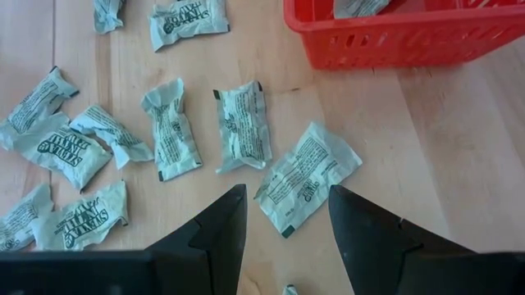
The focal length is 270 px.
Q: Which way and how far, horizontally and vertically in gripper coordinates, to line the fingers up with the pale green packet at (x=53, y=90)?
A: 5.9 inches to the left / 1.3 inches up
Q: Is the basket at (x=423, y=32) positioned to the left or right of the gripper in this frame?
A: right
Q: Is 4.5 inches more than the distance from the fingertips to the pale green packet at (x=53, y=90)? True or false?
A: false
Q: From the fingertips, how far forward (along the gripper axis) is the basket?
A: 0.8 inches
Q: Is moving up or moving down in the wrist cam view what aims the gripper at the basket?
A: up
